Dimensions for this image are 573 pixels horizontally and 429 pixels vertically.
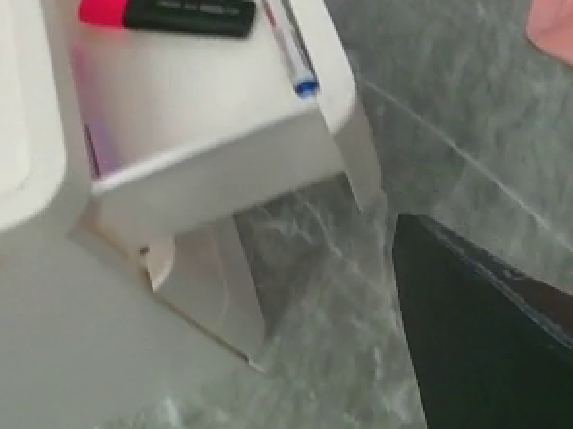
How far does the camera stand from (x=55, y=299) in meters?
0.343

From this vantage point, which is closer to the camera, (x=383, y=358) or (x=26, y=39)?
(x=26, y=39)

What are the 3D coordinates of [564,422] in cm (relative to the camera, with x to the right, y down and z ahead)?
(2.8, 2.1, 8.4)

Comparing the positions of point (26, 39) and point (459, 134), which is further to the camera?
point (459, 134)

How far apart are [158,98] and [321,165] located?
0.117m

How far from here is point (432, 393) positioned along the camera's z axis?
13.0 centimetres

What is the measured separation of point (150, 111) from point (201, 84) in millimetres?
31

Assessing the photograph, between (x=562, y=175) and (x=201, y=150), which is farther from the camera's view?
(x=562, y=175)

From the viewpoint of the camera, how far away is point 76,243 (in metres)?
0.312

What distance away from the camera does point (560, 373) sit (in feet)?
0.276

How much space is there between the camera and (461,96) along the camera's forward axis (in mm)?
538

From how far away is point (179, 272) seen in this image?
387mm

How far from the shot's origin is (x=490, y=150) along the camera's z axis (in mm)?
517

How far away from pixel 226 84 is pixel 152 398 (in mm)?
224

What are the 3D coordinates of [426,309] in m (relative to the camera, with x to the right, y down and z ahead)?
(0.023, 0.016, 0.133)

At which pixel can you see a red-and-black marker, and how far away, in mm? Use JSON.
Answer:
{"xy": [171, 14], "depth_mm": 410}

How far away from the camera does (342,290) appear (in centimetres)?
50.7

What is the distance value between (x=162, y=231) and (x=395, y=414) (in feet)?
0.653
